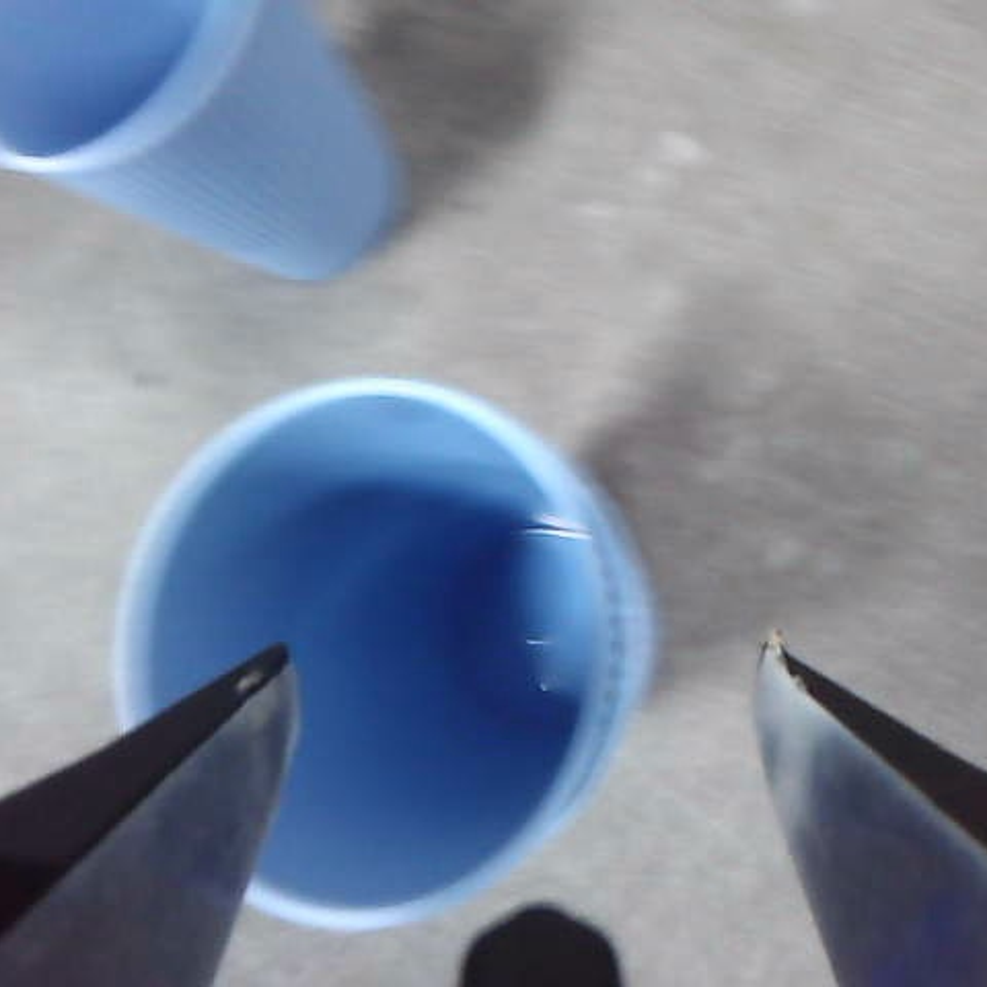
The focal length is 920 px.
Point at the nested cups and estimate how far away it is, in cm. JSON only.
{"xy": [364, 619], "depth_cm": 20.6}
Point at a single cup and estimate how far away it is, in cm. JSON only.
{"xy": [161, 126], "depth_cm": 19.9}
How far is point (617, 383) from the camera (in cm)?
26.7
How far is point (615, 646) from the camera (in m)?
0.138
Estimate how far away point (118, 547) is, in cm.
30.9
